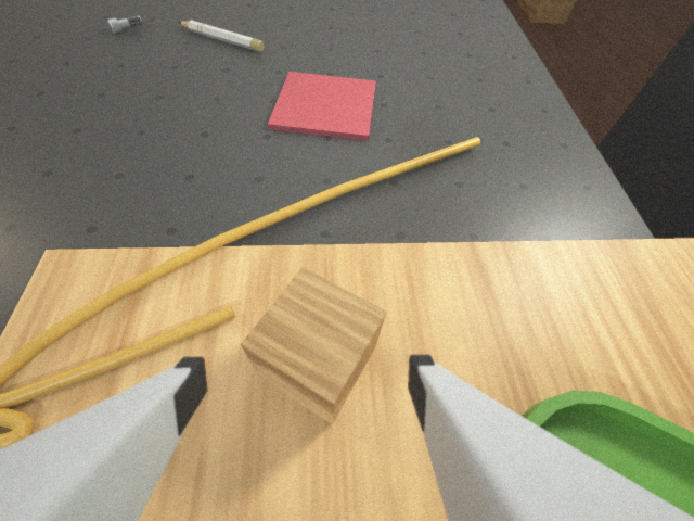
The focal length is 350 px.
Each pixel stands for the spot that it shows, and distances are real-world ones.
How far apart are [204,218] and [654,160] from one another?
67.4 centimetres

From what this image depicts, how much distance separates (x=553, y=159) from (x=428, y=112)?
0.346 feet

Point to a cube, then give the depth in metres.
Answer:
[315,342], 0.134 metres

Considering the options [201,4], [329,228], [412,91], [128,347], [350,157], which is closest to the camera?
[128,347]

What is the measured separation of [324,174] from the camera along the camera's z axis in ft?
0.820

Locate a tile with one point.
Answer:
(324, 105)

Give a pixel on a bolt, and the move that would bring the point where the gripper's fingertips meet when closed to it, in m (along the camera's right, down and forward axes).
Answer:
(124,24), offset (-0.207, -0.270, 0.229)

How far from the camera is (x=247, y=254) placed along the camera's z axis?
0.204 m

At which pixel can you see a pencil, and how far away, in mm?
(223, 35), 343 mm

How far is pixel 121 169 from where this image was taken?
243 millimetres

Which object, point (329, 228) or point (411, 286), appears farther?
point (329, 228)

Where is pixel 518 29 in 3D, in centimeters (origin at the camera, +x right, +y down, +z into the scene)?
(19.4, -26.1, 39.7)

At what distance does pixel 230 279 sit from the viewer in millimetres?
195

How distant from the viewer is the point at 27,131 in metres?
0.261

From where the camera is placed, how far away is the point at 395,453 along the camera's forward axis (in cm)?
15.0

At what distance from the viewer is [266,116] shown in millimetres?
285

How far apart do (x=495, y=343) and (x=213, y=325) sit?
0.470 ft

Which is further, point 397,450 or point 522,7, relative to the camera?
point 522,7

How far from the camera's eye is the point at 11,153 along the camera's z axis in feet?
0.810

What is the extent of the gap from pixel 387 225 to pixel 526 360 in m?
0.109

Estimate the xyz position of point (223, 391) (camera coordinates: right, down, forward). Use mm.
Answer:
(-57, 60, 161)
